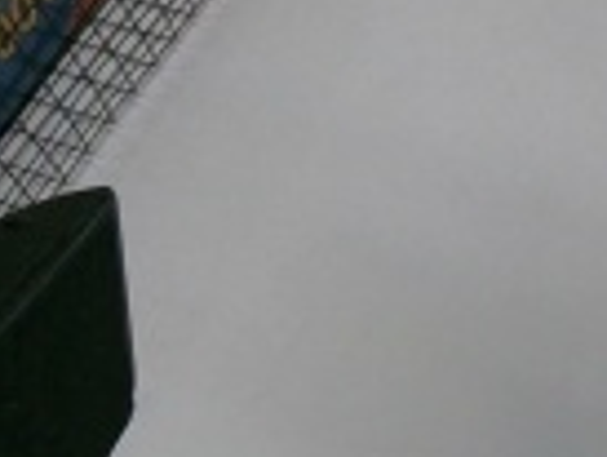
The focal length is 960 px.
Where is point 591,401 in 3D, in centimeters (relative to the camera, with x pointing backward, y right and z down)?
(-25.3, 7.7, 4.6)

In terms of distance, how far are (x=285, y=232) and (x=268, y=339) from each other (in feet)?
0.114

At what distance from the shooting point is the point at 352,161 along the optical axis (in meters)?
0.308

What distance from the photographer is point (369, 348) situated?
0.277 m

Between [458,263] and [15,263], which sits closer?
[15,263]

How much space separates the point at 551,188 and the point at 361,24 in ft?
0.311

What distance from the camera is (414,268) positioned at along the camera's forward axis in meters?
0.285

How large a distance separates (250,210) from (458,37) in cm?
9.1

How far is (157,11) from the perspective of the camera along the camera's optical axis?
1.189ft

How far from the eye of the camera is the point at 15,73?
1.126ft

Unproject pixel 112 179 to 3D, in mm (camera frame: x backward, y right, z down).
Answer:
(-331, -62, -17)

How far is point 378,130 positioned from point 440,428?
10.0cm

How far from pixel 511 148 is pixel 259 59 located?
0.097 m

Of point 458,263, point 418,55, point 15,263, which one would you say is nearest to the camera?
point 15,263

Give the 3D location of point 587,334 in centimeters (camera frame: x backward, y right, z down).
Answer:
(-26.1, 7.9, 2.9)

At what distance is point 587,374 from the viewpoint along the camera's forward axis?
0.840 feet

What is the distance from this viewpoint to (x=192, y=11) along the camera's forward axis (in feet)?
1.174

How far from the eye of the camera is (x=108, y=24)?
1.196ft

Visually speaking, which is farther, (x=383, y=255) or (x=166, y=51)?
(x=166, y=51)

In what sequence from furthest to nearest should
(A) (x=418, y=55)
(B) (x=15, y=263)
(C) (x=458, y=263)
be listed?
(A) (x=418, y=55) > (C) (x=458, y=263) > (B) (x=15, y=263)

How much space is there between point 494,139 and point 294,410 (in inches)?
4.04

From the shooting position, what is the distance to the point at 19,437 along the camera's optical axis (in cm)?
7.5
